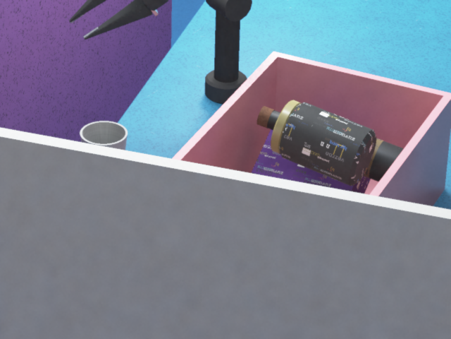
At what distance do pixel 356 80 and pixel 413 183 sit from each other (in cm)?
22.7

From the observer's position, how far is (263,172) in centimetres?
297.0

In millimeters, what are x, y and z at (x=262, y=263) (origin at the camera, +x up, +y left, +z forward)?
(-116, -45, 2398)

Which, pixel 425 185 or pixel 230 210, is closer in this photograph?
pixel 230 210

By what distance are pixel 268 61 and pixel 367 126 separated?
7.24 inches

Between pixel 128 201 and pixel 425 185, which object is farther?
pixel 425 185

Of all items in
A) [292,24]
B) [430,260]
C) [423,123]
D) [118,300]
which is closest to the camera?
[430,260]

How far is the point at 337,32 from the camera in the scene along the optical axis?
3.511 m

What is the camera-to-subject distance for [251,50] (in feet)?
11.294

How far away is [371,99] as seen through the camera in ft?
9.934

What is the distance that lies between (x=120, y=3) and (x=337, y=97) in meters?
1.000

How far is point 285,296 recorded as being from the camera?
2.413m

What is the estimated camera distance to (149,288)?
8.103 feet

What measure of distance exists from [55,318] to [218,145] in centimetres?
48.9

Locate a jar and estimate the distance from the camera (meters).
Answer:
(323, 142), 2.822 meters

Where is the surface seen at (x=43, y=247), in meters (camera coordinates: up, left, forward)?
(-0.099, 0.232, 2.488)

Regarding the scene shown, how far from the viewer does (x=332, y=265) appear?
2368mm

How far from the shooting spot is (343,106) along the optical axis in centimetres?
305.5
